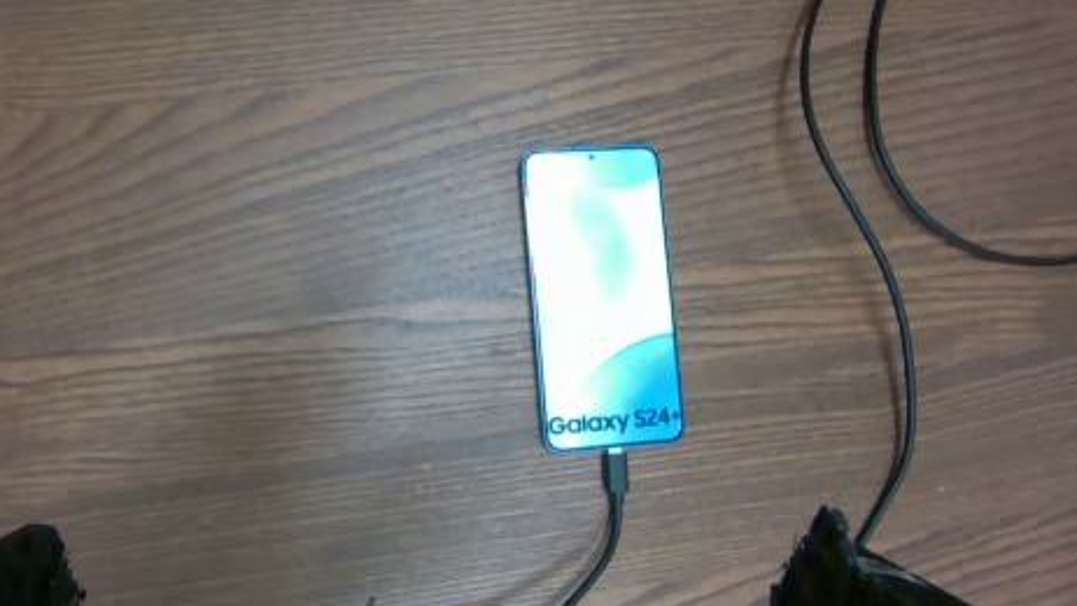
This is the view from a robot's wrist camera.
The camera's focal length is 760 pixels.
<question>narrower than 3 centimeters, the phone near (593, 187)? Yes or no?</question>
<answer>No.</answer>
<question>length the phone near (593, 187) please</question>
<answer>15.5 centimeters.</answer>
